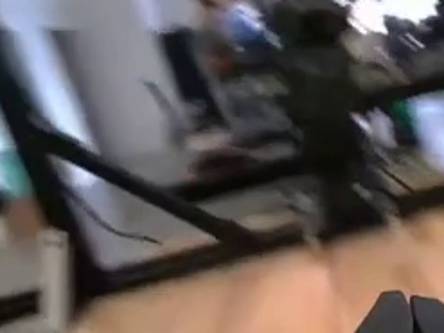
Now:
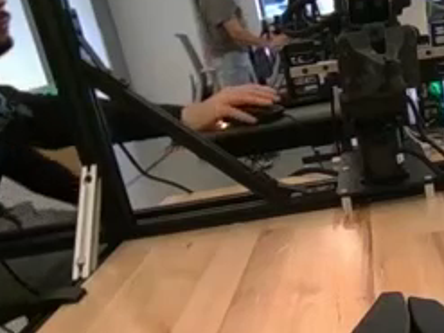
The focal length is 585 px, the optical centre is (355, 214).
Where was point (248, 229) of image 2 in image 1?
[219, 276]
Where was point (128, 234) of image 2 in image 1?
[100, 294]
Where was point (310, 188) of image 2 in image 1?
[277, 231]
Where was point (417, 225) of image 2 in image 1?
[384, 259]
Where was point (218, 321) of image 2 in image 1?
out of view
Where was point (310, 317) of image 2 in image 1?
out of view
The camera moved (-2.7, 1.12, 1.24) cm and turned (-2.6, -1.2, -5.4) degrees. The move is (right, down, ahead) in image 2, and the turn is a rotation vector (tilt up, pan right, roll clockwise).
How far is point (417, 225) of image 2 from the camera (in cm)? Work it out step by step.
Match in image 1: (384, 259)
Lens distortion: small
With the camera's turn undone = (384, 259) rotated by (2.6, 1.2, 5.4) degrees = (393, 236)
Parallax in x = 393 − 417 = -24 px
Pixels from centre = 393 − 355 = 38 px
Depth = (focal length × move right − pixels from centre × move ahead) ÷ parallax = (585 × (-2.7) − 38 × 1.24) ÷ (-24) = (-1579.5 − 47.12) ÷ (-24) = -1626.62 ÷ (-24) = 67.8 cm
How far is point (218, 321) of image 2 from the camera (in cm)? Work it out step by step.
Match in image 1: out of view, so can't triangulate
Estimated depth ≈ 53.1 cm
